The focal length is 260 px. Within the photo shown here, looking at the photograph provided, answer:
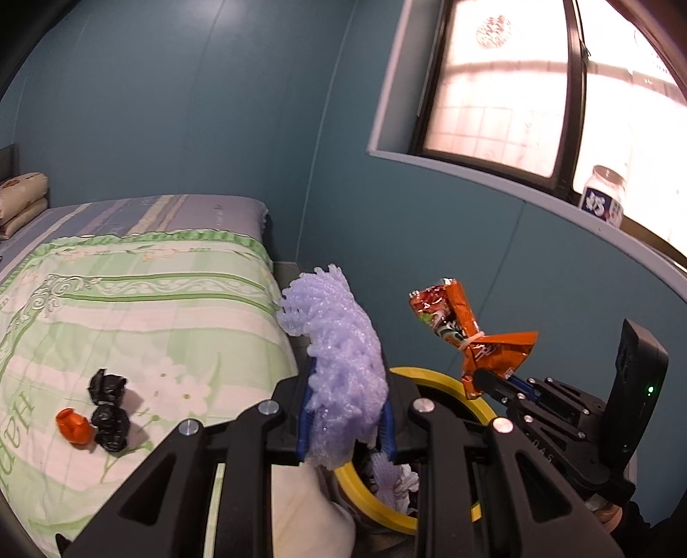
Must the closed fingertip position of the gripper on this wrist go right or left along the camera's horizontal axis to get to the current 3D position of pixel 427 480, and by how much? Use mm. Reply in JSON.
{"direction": "right", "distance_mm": 22}

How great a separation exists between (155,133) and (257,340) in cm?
160.8

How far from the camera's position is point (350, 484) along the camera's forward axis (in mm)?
230

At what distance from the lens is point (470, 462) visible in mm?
65

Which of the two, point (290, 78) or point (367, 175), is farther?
point (290, 78)

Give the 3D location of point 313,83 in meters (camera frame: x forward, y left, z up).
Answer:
(1.269, 0.188, 1.304)

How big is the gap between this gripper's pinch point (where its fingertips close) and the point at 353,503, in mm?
223

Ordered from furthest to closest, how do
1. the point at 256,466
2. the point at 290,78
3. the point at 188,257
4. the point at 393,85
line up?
the point at 290,78 > the point at 393,85 > the point at 188,257 > the point at 256,466

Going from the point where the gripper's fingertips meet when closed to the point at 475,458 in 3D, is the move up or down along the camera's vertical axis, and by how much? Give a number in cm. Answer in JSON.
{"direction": "down", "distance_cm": 1.9}

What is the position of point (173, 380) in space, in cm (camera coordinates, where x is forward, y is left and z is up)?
(31.2, 24.9, -12.9)

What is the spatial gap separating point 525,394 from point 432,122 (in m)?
0.971

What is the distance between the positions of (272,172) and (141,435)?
1.615 meters

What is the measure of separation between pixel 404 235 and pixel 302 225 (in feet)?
3.934

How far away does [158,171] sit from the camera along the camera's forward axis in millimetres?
1233

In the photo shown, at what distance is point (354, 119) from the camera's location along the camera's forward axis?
1001 mm

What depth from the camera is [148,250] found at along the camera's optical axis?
0.600 m

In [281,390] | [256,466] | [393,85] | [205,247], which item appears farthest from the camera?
[393,85]

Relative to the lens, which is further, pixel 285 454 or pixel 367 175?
pixel 367 175

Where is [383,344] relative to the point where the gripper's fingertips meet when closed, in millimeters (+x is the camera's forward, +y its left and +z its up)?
(654, -121, -126)

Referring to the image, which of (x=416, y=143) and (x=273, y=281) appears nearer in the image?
(x=273, y=281)

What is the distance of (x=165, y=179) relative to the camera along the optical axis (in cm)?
128.3

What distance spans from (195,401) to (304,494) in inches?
7.22

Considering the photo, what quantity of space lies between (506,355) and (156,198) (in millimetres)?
1758

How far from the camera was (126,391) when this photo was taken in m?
0.268

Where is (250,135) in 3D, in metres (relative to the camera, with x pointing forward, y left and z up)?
(1.344, 0.569, 0.957)

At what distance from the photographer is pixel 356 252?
97.7 cm

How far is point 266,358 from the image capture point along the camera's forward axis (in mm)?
415
